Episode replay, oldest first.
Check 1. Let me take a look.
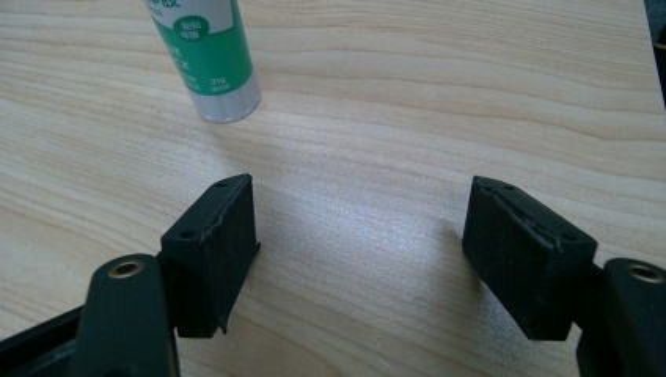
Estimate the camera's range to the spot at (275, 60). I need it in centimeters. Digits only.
14.4
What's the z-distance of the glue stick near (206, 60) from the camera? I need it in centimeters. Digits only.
10.3
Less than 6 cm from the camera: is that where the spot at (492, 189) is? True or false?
false
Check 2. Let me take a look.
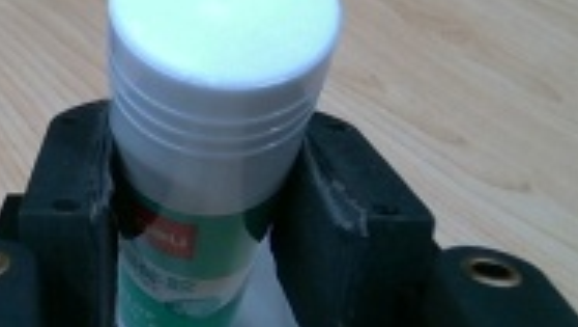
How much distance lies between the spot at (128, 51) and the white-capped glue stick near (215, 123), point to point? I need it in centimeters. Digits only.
1.2
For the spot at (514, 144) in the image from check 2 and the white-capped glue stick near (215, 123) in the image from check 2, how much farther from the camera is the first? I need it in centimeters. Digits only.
25.8
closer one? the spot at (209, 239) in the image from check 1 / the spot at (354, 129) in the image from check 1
spot at (209, 239) in the image from check 1
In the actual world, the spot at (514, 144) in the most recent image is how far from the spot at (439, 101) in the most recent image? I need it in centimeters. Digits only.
3.8
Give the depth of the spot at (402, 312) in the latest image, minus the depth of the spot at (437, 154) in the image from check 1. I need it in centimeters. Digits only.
-4.0
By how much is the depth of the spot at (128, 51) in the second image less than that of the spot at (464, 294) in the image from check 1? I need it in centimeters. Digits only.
2.7
